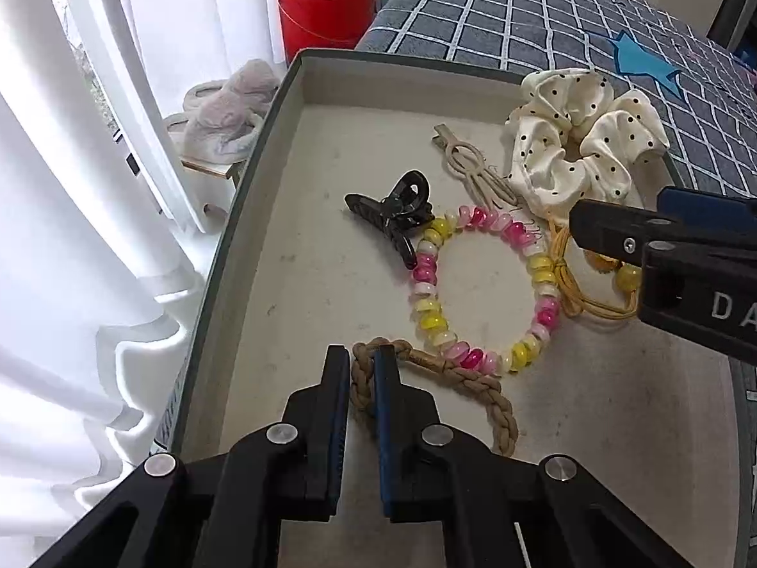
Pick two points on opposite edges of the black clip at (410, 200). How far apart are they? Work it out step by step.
True size ~ 2.7 cm
Opposite edges: (380, 231), (428, 184)
Size in the image = sqrt((428 - 380)**2 + (231 - 184)**2) = 67 px
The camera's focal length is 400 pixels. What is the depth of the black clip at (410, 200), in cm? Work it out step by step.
Distance from the camera = focal length * true size / size in the image = 400 * 2.7 / 67 = 16.1 cm
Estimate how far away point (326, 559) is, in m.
0.102
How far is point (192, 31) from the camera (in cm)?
65.4
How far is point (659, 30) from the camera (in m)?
0.363
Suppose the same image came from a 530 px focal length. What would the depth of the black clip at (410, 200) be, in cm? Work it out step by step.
Distance from the camera = focal length * true size / size in the image = 530 * 2.7 / 67 = 21.4 cm
